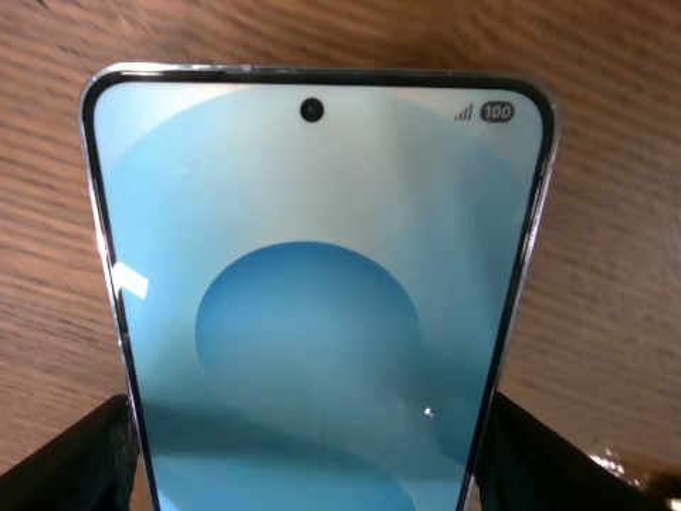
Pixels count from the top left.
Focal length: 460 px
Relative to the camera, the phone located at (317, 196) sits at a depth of 7 centimetres.
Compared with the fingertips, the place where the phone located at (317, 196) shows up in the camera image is higher.
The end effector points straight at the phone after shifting 0 centimetres right and 5 centimetres up.
